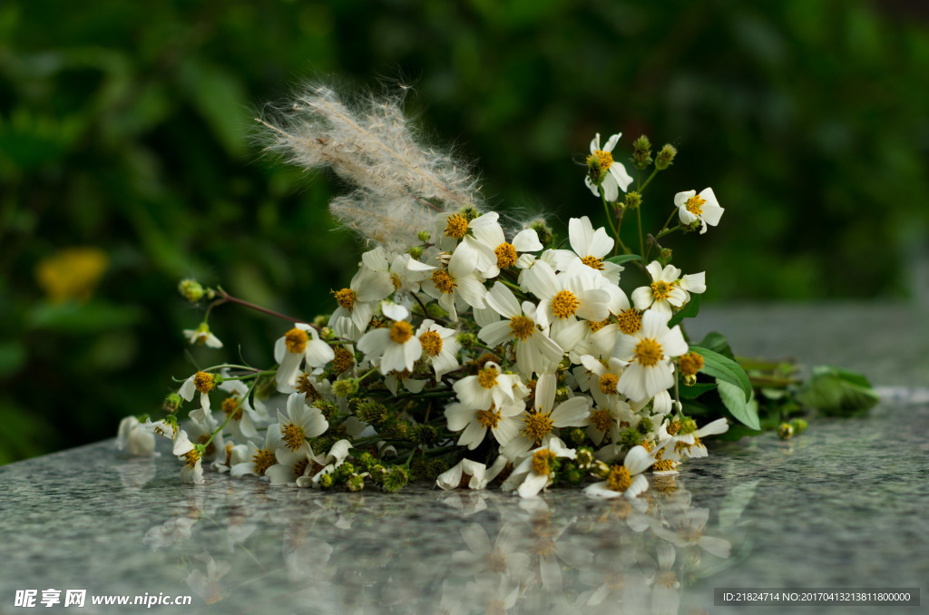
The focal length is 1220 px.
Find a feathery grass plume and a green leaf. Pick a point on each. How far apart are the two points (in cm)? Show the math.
Feathery grass plume: at (372, 162), depth ≈ 44.7 cm
Green leaf: at (837, 391), depth ≈ 57.0 cm
Gap across the image ≈ 22.7 cm
Depth gap = 57.0 - 44.7 = 12.3 cm
Straight-line distance = sqrt(gap across the image^2 + depth gap^2) = sqrt(22.7^2 + 12.3^2) = 25.8 cm
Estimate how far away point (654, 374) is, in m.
0.402
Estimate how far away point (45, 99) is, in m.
0.936
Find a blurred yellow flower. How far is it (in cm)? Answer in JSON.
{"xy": [71, 273], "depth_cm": 92.3}
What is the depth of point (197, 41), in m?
0.989
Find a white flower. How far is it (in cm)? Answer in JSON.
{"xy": [520, 332], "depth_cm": 41.9}
